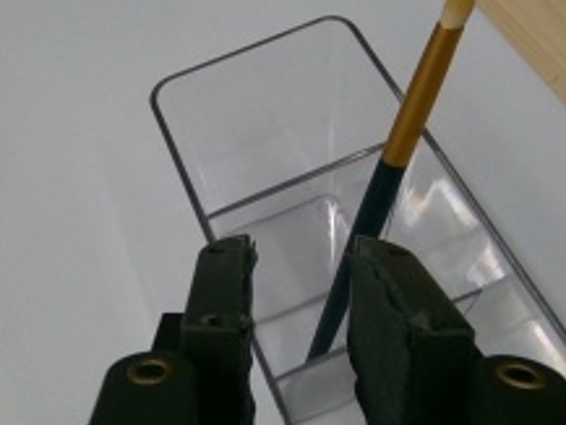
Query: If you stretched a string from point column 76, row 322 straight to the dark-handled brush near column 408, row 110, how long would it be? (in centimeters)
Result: 16.5cm
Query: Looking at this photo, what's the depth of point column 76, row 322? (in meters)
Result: 0.233m
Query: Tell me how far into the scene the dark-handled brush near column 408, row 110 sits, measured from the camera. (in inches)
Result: 5.6in
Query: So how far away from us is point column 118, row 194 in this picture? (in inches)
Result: 10.3in
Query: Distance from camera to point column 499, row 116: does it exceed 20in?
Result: no
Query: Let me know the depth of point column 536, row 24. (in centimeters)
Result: 33.4cm
